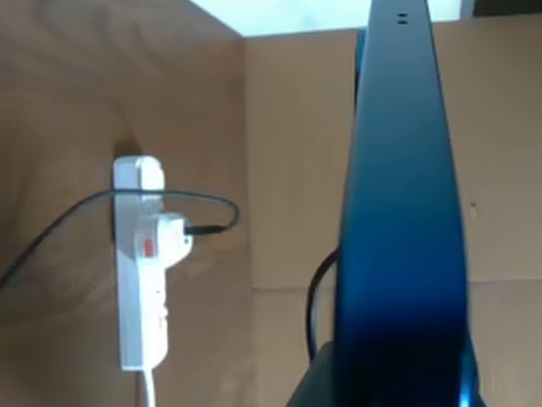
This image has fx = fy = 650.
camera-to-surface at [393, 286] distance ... 2.6 in
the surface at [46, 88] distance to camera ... 22.3 in
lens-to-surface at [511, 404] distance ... 38.1 in
